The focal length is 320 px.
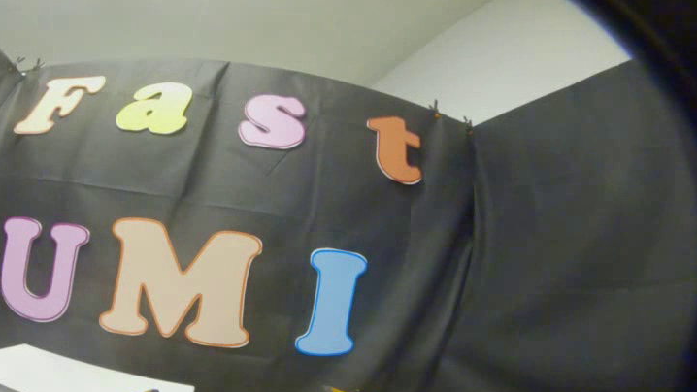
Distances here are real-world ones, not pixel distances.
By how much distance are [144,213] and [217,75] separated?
23.54 inches

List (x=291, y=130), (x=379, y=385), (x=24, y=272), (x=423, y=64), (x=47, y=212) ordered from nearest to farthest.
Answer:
(x=24, y=272) < (x=47, y=212) < (x=379, y=385) < (x=291, y=130) < (x=423, y=64)

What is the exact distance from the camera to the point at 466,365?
0.742 m

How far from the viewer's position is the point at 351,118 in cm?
101.4

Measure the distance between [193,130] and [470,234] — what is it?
93.7cm

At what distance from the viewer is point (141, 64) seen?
82.8 centimetres

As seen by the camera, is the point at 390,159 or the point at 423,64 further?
the point at 423,64

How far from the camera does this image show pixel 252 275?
691mm

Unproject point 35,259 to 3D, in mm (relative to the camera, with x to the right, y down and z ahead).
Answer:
(-748, 133, 453)

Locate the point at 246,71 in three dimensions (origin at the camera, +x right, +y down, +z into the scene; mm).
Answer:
(-308, -513, 979)

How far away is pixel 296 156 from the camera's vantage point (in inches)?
34.39

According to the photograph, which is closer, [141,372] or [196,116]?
[141,372]

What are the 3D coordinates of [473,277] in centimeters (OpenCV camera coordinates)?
(41.5, 25.6, 91.3)

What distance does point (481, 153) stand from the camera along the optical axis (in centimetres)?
112.0

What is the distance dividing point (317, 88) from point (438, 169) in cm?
50.3

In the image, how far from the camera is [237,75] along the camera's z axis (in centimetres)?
95.6

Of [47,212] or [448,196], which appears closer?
[47,212]

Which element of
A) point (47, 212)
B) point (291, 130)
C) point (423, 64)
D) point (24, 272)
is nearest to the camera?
point (24, 272)

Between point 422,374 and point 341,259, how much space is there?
1.572 ft

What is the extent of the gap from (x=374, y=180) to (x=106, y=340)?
2.882 feet

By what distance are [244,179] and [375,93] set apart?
642 millimetres

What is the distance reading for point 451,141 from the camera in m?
1.146

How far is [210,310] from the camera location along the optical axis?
61.1 cm
